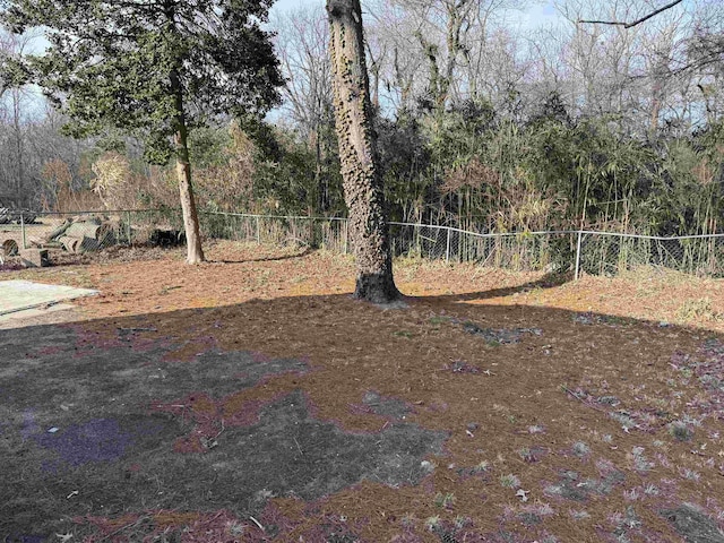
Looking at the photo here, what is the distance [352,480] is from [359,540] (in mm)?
361

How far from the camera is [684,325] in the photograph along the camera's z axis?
15.0 feet

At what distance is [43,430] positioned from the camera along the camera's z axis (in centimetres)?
243

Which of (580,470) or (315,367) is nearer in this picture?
(580,470)

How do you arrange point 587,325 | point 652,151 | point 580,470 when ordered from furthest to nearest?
point 652,151 → point 587,325 → point 580,470

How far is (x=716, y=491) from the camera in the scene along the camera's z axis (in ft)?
6.37

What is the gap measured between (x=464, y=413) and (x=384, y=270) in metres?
2.68

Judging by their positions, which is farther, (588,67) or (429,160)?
(588,67)

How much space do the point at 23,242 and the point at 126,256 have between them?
162cm

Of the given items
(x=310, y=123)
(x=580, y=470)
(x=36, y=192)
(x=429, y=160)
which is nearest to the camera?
(x=580, y=470)

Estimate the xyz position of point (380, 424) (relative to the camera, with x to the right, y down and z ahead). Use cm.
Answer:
(10, 82, 251)

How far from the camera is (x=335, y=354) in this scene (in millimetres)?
3658

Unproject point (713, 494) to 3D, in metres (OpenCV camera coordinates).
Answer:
(1.43, 0.91, 1.92)

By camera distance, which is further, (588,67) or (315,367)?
(588,67)

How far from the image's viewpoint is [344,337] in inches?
161

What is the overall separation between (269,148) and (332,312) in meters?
4.46

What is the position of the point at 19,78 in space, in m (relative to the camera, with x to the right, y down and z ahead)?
(-4.66, -2.63, 6.42)

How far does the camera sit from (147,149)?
675 centimetres

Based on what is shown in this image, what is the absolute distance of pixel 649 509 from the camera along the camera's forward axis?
182 cm

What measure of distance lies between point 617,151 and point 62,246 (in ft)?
31.8

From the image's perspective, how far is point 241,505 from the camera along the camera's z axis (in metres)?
1.84

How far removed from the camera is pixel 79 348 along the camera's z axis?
3732 mm

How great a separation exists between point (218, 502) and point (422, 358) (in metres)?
2.03
